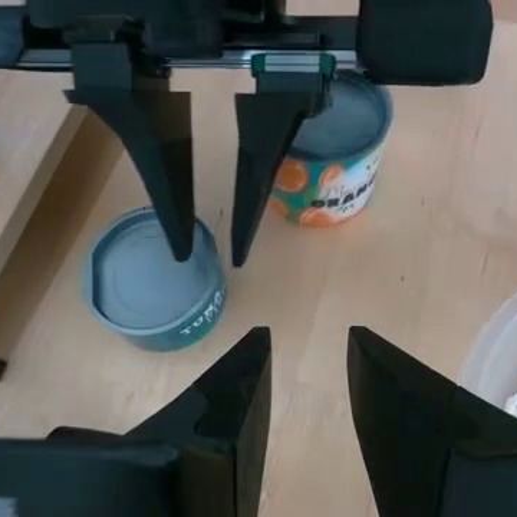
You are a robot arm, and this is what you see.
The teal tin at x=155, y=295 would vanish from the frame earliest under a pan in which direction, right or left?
right
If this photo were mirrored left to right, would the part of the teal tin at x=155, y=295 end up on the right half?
yes
